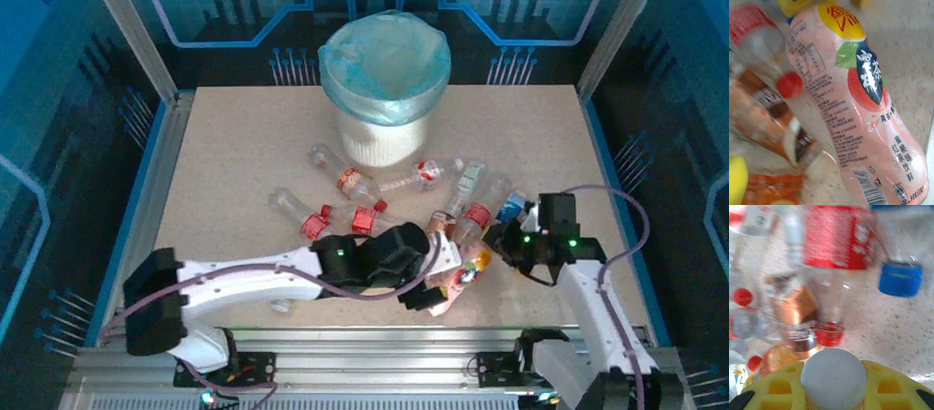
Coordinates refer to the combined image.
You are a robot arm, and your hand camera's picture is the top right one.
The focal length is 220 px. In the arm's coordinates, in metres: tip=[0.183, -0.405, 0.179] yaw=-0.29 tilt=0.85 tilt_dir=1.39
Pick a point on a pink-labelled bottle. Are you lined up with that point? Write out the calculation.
Pink-labelled bottle: pixel (855, 105)
Where the gripper would land if lowered straight down: (855, 172)
Gap right in the picture ~ 0.002 m
Gap up in the picture ~ 0.045 m
Picture right, in the arm's axes = (cos(yaw), sin(yaw)) = (cos(-0.29), sin(-0.29)) = (0.958, -0.286)
Picture up, in the arm's axes = (-sin(yaw), cos(yaw)) = (0.286, 0.958)
Move = gap right * picture right + gap up * picture up = 0.002 * (0.958, -0.286) + 0.045 * (0.286, 0.958) = (0.015, 0.043) m
Goal = tip + move = (0.183, -0.405) + (0.015, 0.043) = (0.198, -0.362) m
Distance to move = sqrt(0.015**2 + 0.043**2) = 0.046 m
Lined up (within 0.02 m)? 0.046 >= 0.02, so no
